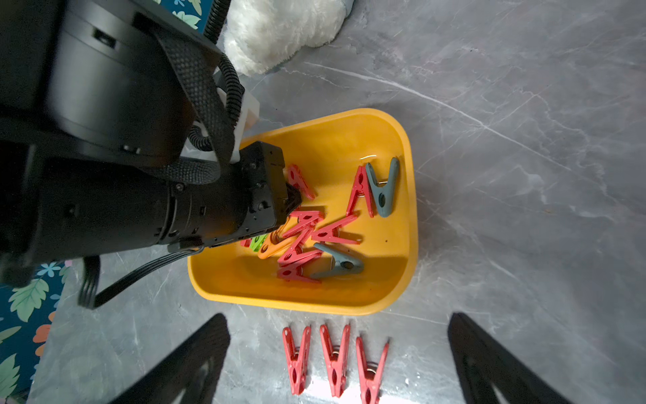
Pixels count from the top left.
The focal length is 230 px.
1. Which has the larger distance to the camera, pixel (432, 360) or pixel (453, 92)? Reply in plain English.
My answer is pixel (453, 92).
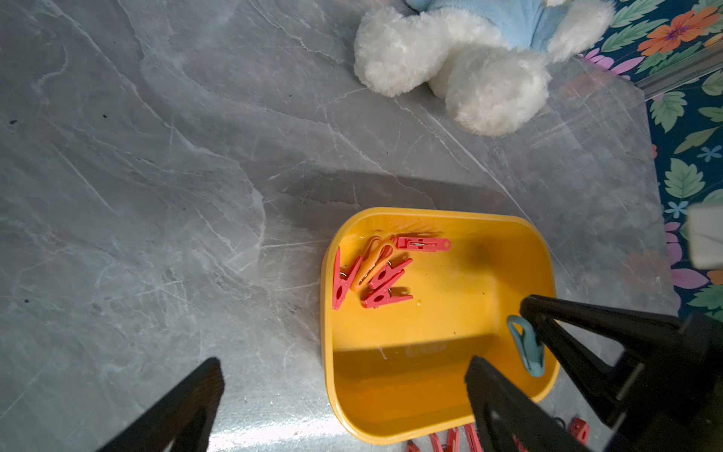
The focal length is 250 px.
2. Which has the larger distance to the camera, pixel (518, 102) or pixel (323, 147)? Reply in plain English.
My answer is pixel (323, 147).
